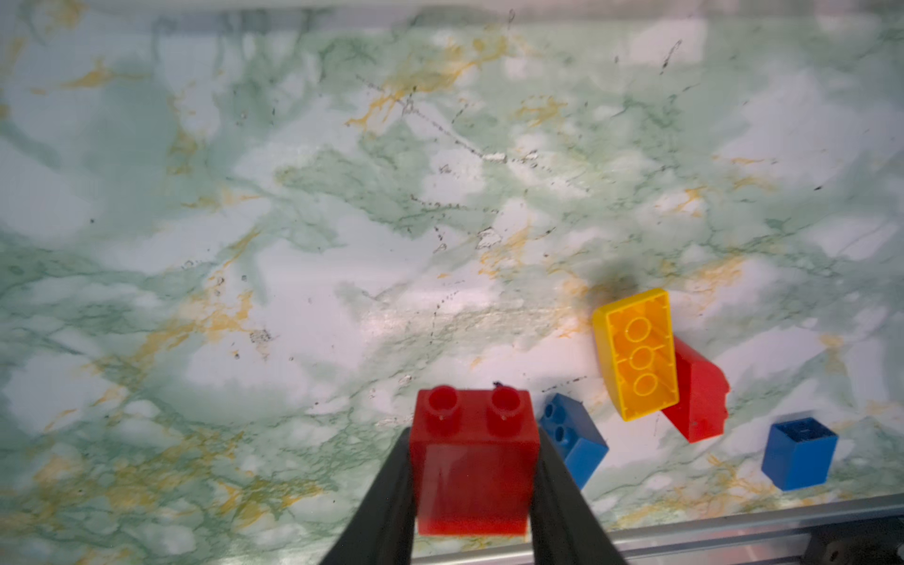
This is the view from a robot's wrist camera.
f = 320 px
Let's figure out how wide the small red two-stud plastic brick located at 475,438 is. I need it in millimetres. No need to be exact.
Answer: 31
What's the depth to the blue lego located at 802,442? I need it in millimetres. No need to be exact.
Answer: 201
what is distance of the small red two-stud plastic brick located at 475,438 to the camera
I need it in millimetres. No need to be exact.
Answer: 76
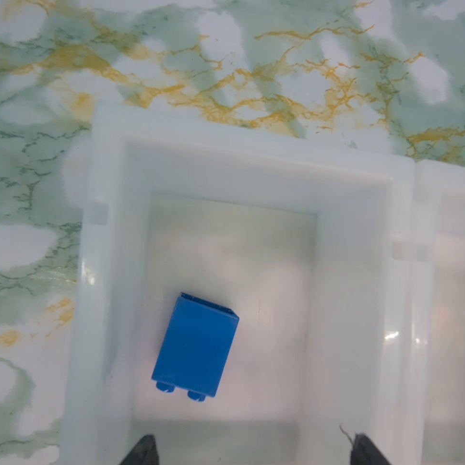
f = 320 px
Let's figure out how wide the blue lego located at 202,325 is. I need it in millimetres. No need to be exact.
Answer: 31
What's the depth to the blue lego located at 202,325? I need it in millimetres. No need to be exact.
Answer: 156
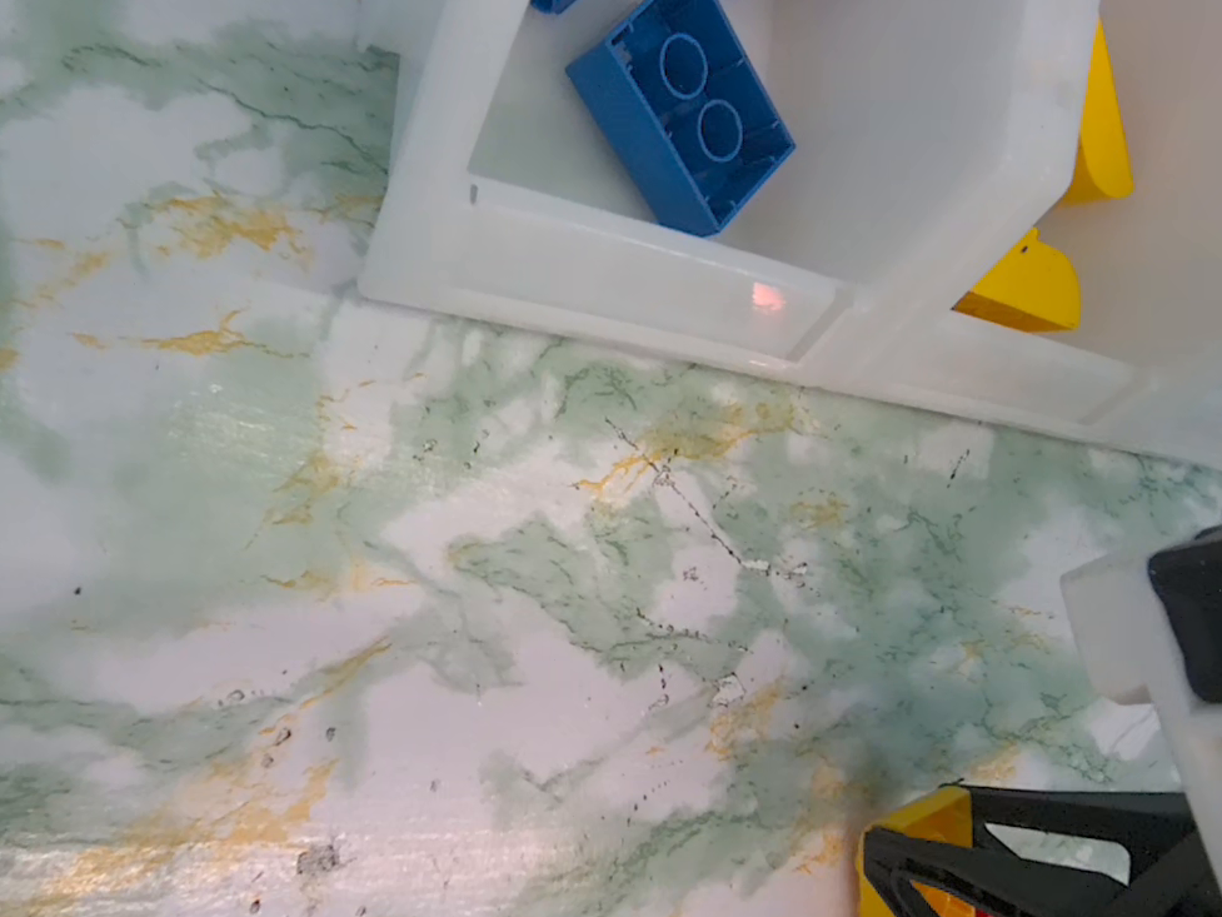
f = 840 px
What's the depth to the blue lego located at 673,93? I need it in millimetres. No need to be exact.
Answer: 193
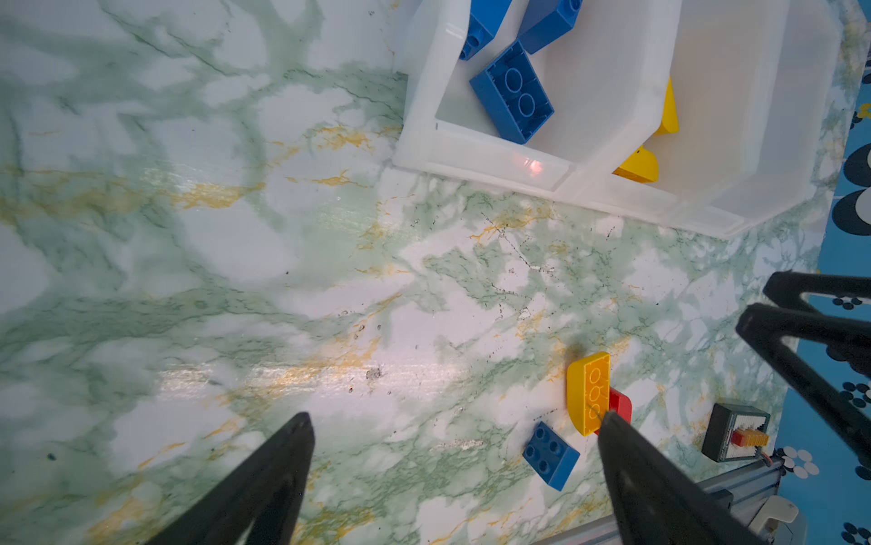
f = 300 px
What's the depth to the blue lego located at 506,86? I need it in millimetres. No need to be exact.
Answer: 187
